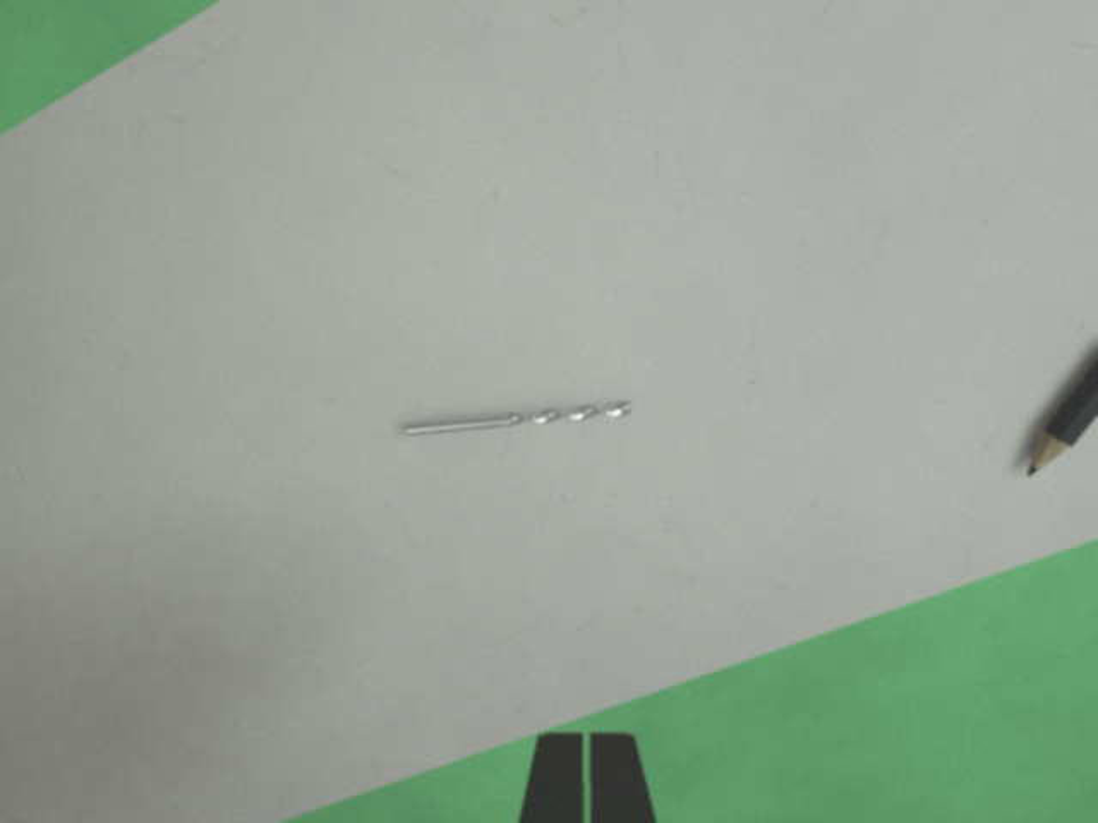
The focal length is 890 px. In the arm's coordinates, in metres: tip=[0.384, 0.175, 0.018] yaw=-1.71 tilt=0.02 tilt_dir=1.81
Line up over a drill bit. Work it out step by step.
Drill bit: at (512, 419)
Going straight down, the gripper lands at: (589, 419)
Offset right in the picture ≈ -0.019 m
Offset up in the picture ≈ 0.001 m
Picture right, in the arm's axes = (cos(yaw), sin(yaw)) = (cos(-1.71), sin(-1.71)) = (-0.139, -0.990)
Picture up, in the arm's axes = (-sin(yaw), cos(yaw)) = (0.990, -0.139)
Move = offset right × picture right + offset up × picture up = -0.019 × (-0.139, -0.990) + 0.001 × (0.990, -0.139) = (0.004, 0.019) m
Target = tip + move = (0.384, 0.175) + (0.004, 0.019) = (0.388, 0.194) m
Length of the move = √(0.004² + 0.019²) = 0.019 m
Lined up before moving (within 0.02 m)? 0.019 < 0.02, so yes
